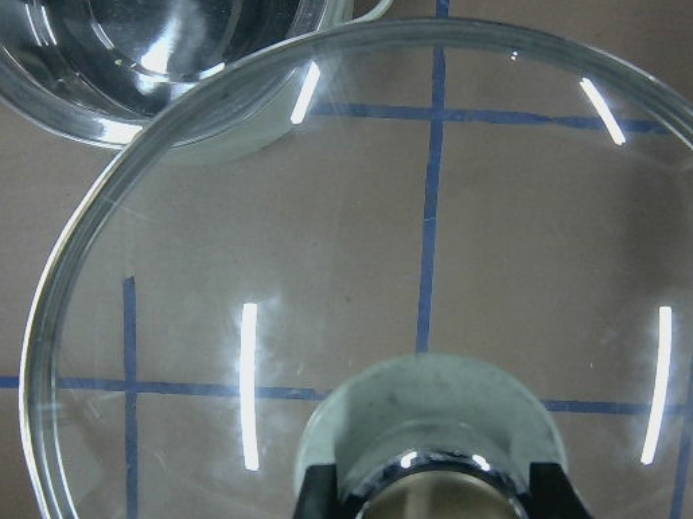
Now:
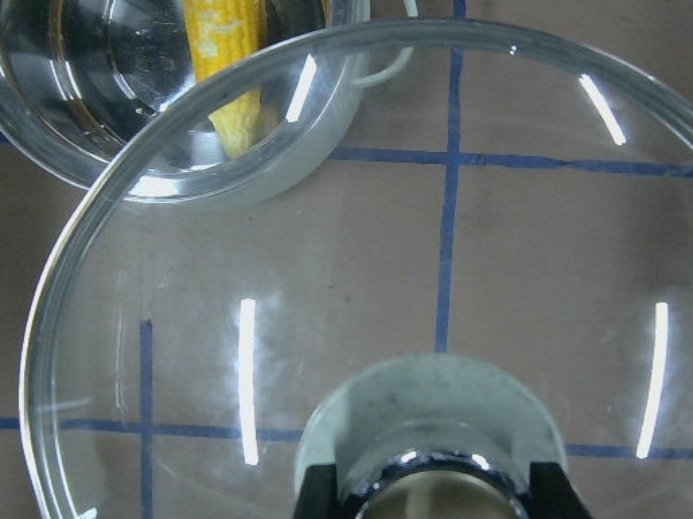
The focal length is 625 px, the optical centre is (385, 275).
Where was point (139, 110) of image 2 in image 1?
[118, 62]
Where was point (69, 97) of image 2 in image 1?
[44, 43]
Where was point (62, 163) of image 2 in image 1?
[38, 110]
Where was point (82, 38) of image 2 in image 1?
out of view
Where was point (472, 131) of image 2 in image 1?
[457, 86]
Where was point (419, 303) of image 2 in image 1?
[403, 260]
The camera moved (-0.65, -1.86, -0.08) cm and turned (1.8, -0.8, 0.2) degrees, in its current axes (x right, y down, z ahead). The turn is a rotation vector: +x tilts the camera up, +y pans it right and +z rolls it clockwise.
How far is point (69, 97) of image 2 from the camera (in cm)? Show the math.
Match in image 1: (44, 43)
Lens distortion: small
Corrected for the turn = (44, 43) rotated by (-1.8, 0.8, -0.2) degrees = (58, 68)
Shift in y = 68 - 97 = -29 px
Pixels from centre = 68 - 275 = -207 px
Depth = (focal length · move down - pixels from centre · move ahead) / shift = (625 · (-1.86) - (-207) · (-0.08)) / (-29) = (-1162.5 - 16.56) / (-29) = -1179.06 / (-29) = 40.7 cm
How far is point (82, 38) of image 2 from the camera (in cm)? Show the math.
Match in image 1: out of view, so can't triangulate
Depth ≈ 43.6 cm
